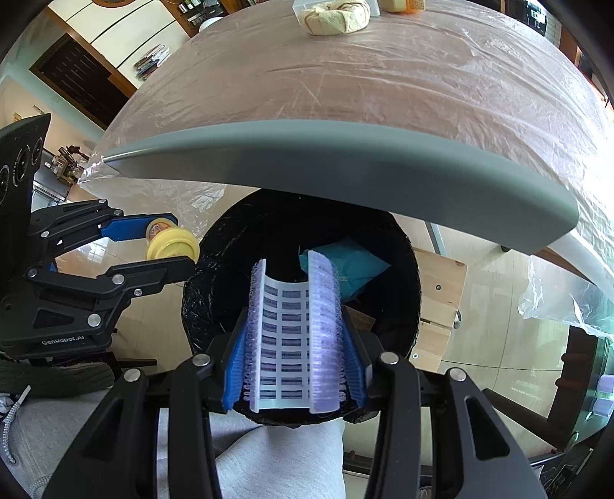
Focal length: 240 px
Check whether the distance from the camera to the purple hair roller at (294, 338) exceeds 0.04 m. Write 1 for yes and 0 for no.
1
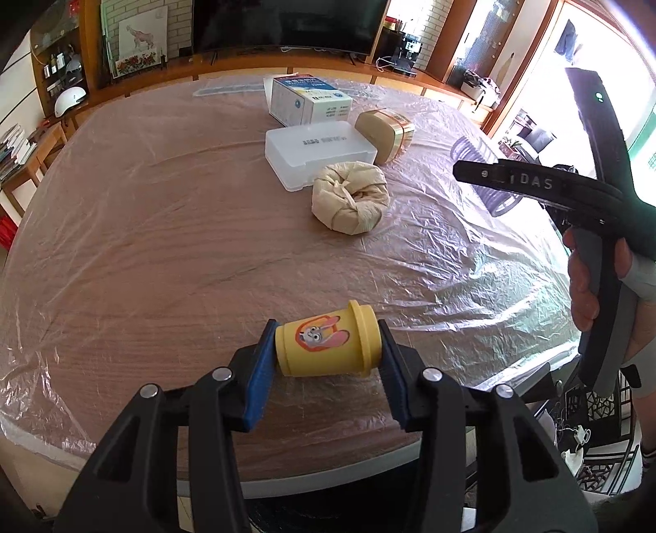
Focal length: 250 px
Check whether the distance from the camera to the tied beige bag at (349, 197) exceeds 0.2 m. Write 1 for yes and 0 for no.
0
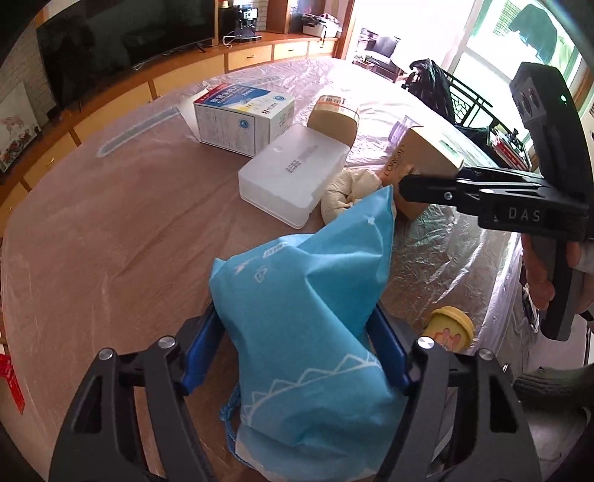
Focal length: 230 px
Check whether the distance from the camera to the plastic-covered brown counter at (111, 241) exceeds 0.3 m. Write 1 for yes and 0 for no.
0
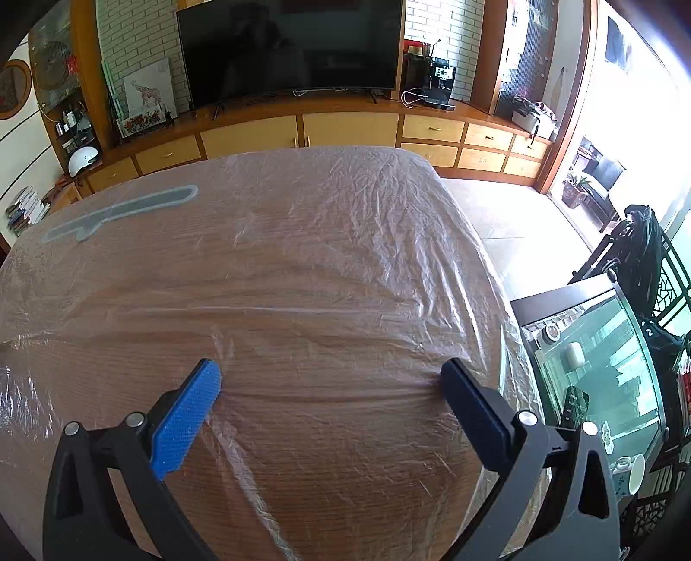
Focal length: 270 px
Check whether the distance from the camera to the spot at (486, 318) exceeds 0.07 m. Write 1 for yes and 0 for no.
1
